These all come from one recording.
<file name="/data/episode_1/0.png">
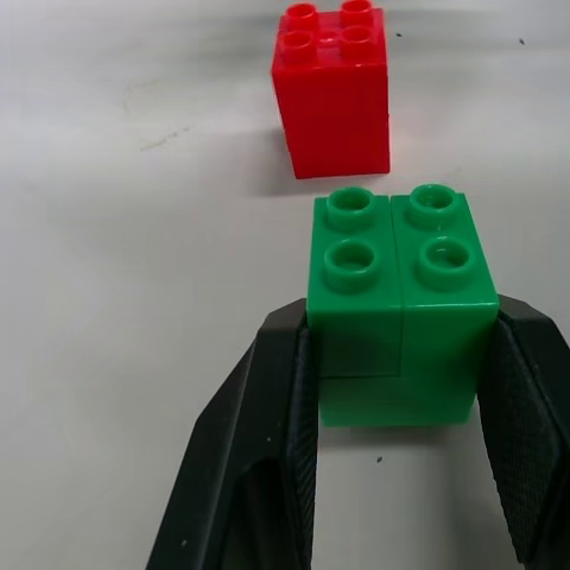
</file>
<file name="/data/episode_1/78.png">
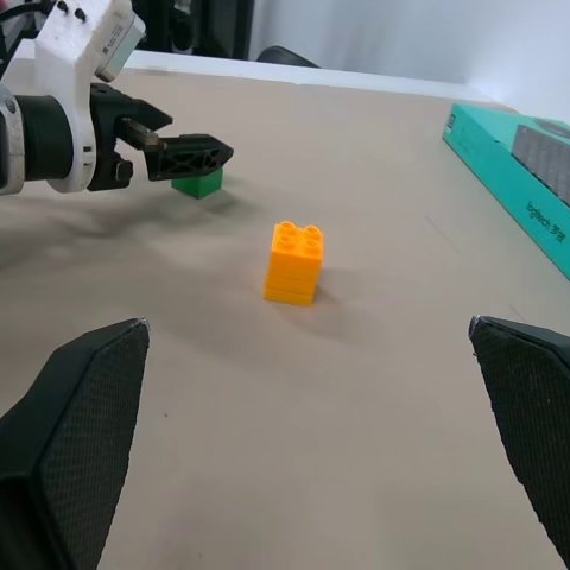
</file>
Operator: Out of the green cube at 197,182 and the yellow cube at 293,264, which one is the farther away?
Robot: I'd go with the green cube.
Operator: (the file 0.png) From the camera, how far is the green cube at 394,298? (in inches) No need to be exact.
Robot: The green cube at 394,298 sits about 3 inches away.
